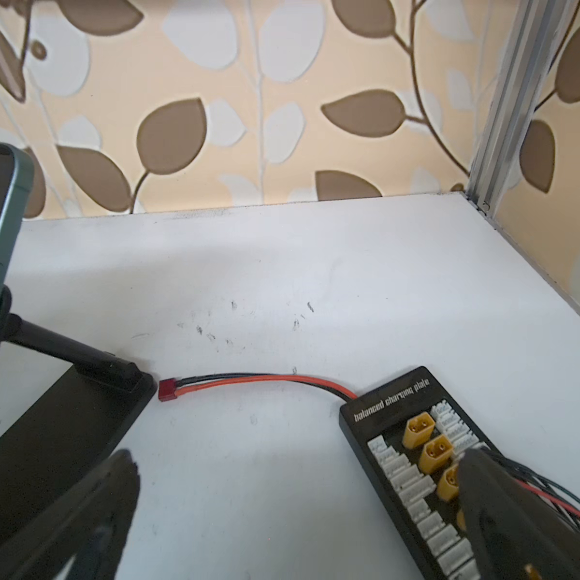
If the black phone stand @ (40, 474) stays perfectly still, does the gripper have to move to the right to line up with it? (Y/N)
N
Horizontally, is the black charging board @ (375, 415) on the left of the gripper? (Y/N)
N
